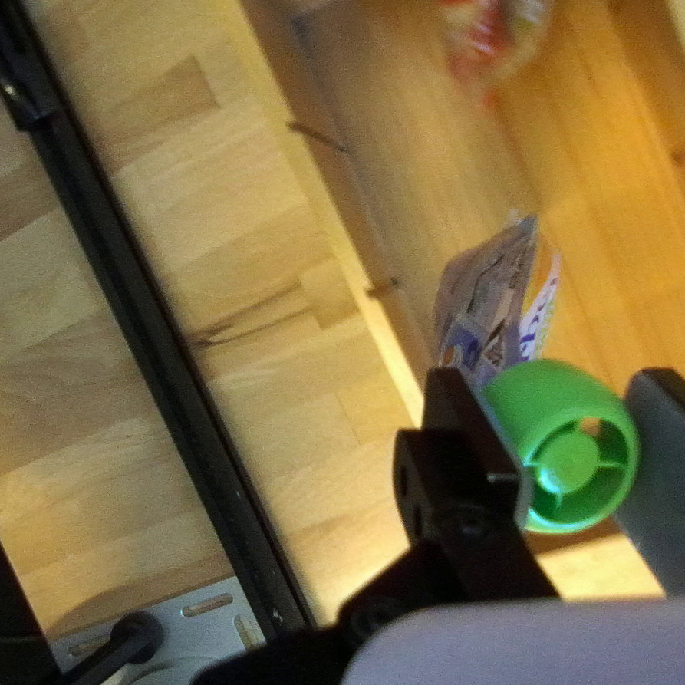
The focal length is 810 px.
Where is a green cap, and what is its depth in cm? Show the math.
Pixel: (564, 421)
Endpoints: (542, 360), (596, 523)
Size in the image = sqrt((596 - 542)^2 + (523 - 360)^2) = 172 px
Real size: about 3.1 cm
Distance = focal length * real size / size in the image = 810 * 3.1 / 172 = 14.6 cm
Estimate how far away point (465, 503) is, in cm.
11.9
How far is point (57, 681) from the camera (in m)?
0.431
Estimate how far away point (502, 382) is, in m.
0.152
